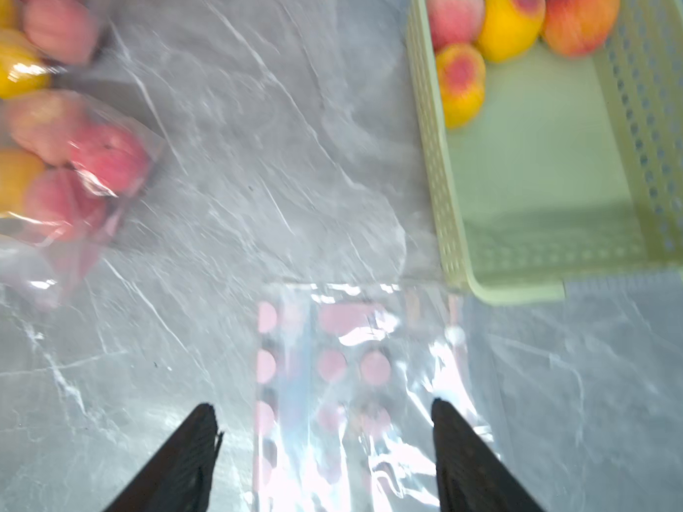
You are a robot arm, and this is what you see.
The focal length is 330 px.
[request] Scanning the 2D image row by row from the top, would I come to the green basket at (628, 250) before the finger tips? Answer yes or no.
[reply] Yes.
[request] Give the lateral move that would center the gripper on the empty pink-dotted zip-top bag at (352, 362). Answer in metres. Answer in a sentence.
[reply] With respect to the gripper tips, the lateral displacement of the empty pink-dotted zip-top bag at (352, 362) is 0.025 metres right.
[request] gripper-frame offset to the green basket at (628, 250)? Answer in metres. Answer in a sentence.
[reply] The fingertips will meet the green basket at (628, 250) after a gripper-frame move of 0.285 metres right, 0.066 metres down and 0.211 metres forward.
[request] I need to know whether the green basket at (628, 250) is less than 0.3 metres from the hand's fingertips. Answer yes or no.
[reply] no
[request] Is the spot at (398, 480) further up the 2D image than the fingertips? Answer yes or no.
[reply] No.
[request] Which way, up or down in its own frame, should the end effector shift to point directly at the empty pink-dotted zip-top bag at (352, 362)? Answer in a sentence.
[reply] To aim directly at the empty pink-dotted zip-top bag at (352, 362), the end effector must shift, in its own frame, down.
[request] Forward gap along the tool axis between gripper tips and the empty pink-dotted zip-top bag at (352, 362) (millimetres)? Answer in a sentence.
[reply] The fingertips would draw level with the empty pink-dotted zip-top bag at (352, 362) after a forward move of 162 millimetres.
